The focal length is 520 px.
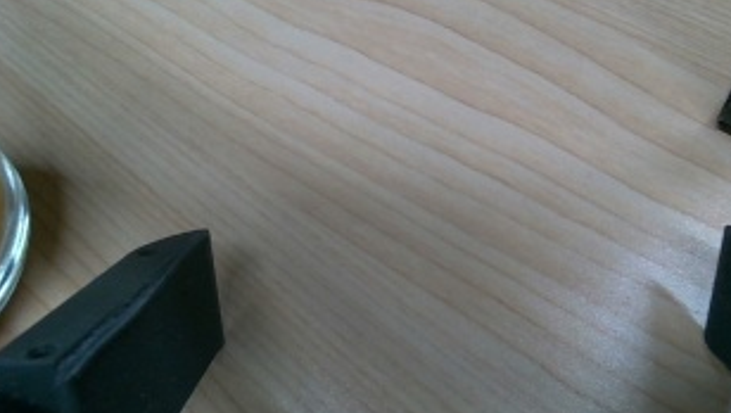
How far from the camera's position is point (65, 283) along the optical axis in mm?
137

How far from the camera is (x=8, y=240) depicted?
0.132 m

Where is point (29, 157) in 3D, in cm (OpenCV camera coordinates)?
(-9.6, -1.4, 15.7)

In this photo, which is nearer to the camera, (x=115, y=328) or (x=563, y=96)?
(x=115, y=328)

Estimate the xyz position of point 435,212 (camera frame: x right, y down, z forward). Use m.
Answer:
(0.018, 0.002, 0.133)

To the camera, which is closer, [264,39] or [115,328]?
[115,328]

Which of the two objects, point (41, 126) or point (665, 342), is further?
point (41, 126)

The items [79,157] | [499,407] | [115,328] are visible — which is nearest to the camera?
[115,328]

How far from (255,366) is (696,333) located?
101 mm

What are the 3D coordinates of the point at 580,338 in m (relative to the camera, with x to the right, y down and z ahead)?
(0.049, 0.030, 0.113)

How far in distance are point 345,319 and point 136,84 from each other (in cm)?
10.2

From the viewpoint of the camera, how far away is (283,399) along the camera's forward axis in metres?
0.115

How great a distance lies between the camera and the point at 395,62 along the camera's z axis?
15.8 cm

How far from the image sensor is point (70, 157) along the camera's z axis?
0.510 ft

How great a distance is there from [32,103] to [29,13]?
42mm

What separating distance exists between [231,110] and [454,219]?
0.074 metres

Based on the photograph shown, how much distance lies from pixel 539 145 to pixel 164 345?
0.105 meters

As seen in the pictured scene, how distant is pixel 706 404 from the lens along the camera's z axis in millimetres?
103

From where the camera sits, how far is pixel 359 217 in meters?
0.135

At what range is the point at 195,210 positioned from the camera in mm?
142

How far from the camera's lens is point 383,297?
0.406ft

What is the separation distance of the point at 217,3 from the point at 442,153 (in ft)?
0.321

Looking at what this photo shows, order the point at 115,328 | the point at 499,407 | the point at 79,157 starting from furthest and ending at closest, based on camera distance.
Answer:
the point at 79,157 → the point at 499,407 → the point at 115,328
